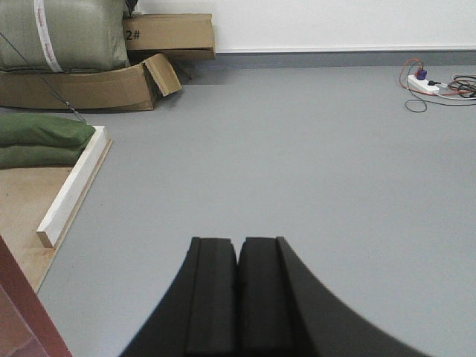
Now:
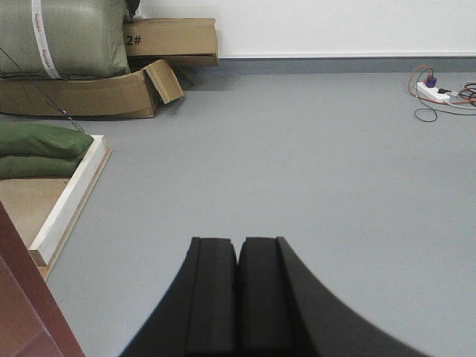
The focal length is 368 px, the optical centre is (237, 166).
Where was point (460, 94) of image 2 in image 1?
[449, 85]
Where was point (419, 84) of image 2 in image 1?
[409, 77]
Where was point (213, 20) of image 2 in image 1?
[210, 15]
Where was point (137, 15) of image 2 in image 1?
[136, 11]
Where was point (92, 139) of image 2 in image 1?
[94, 129]
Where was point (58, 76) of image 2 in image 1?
[60, 69]
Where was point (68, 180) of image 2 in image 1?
[71, 168]
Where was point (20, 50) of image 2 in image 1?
[23, 44]
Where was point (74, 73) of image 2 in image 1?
[75, 66]
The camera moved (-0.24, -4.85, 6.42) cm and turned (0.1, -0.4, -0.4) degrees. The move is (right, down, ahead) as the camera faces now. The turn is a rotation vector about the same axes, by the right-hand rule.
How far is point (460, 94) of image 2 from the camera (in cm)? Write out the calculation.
Same point in image 1: (449, 85)
Lens distortion: small
Corrected for the turn = (449, 85) rotated by (-0.1, 0.4, 0.4) degrees = (453, 87)
Shift in x = 453 - 460 = -7 px, too small to triangulate
Depth ≈ 215.2 cm
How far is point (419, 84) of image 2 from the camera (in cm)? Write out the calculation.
Same point in image 1: (409, 77)
Lens distortion: small
Corrected for the turn = (409, 77) rotated by (-0.1, 0.4, 0.4) degrees = (413, 79)
Shift in x = 413 - 419 = -6 px, too small to triangulate
Depth ≈ 221.5 cm
